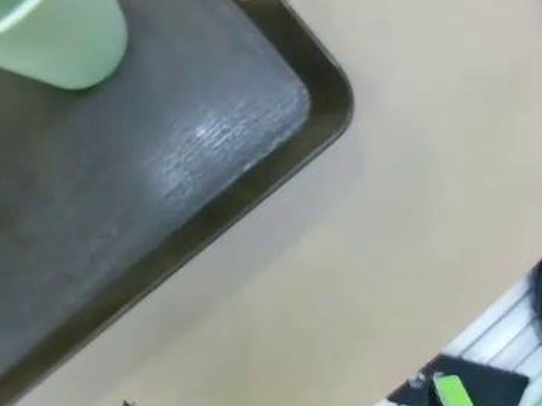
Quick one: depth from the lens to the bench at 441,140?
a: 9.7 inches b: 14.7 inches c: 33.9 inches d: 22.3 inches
b: 14.7 inches
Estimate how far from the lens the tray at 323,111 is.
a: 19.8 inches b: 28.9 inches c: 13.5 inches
c: 13.5 inches
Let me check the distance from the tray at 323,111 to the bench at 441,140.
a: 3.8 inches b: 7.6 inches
a: 3.8 inches
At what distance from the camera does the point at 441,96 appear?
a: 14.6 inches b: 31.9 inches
a: 14.6 inches
